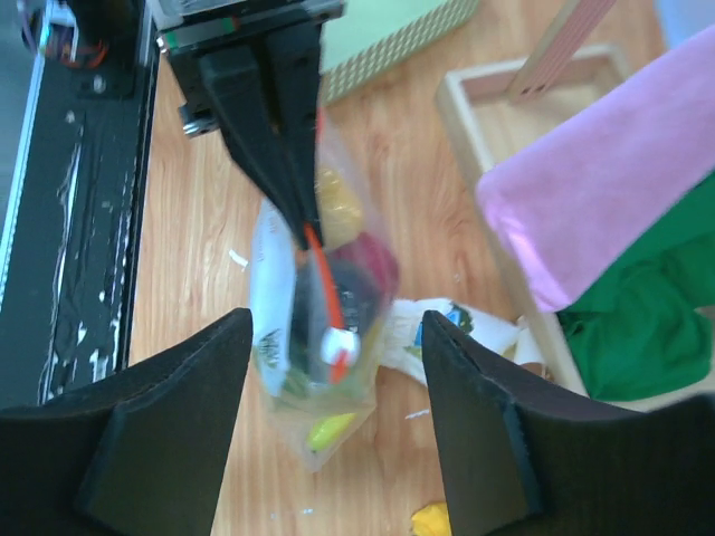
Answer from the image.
how much to nudge the hand left or right for the white label seen at (x=272, y=248)
Report lengths in centimetres. Positive means left.
4.3
How deep is the white label seen at (x=272, y=248) relative to the fingertips, in the gripper's pointing direction, in centimetres?
9.7
